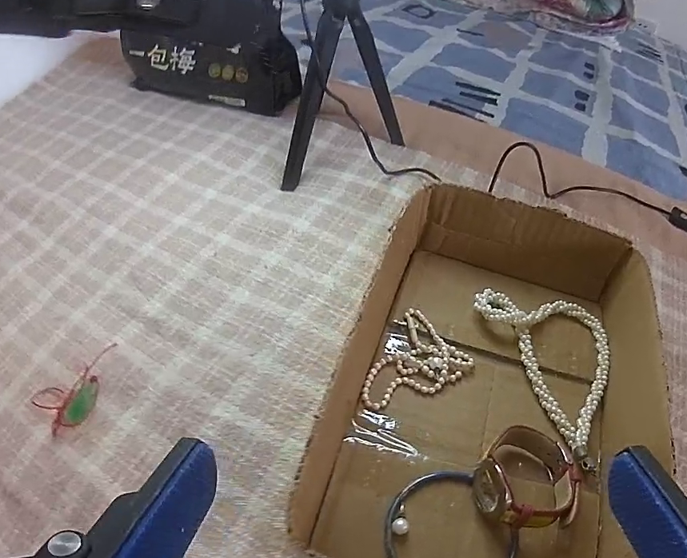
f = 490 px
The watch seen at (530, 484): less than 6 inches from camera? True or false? False.
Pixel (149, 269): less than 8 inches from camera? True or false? False.
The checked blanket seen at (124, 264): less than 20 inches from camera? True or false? True.
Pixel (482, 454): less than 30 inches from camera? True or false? True.
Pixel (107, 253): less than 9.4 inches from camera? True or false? False.
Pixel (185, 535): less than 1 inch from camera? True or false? False.
